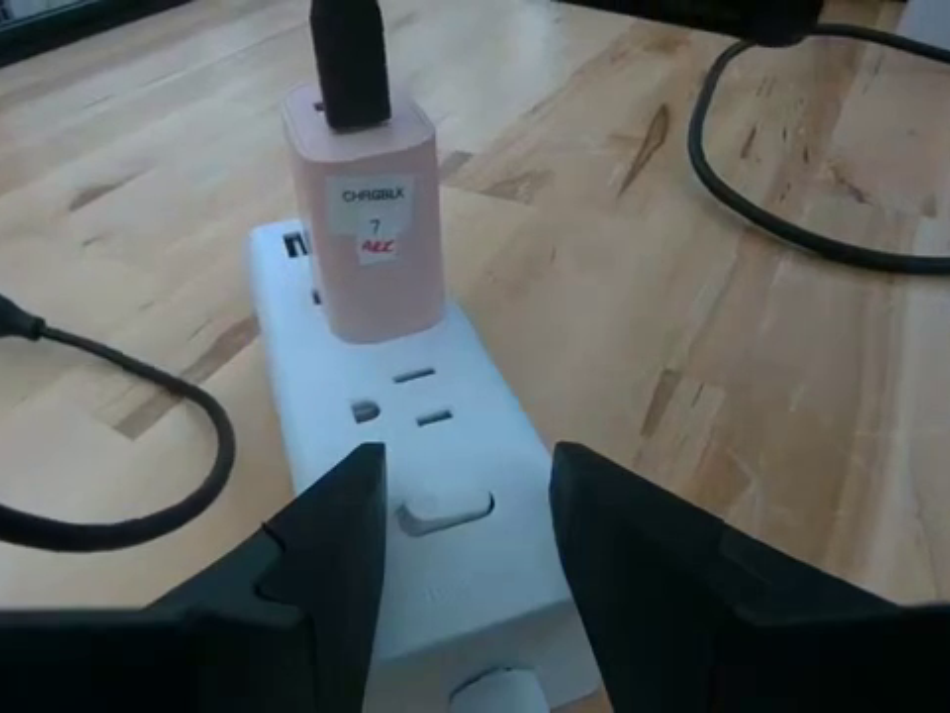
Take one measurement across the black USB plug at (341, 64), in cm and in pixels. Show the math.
Real span ≈ 1.2 cm
Opposite edges: (318, 67), (385, 61)
Apparent span = √((385 - 318)² + (67 - 61)²) = 67 px
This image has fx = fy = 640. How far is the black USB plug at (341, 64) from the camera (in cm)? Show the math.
Depth = focal length · real span / apparent span = 640 · 1.2 / 67 = 11.5 cm
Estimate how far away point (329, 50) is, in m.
0.12
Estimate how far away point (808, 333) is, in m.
0.19
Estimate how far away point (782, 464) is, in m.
0.16
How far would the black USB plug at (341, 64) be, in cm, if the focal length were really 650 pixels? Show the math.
Depth = focal length · real span / apparent span = 650 · 1.2 / 67 = 11.6 cm
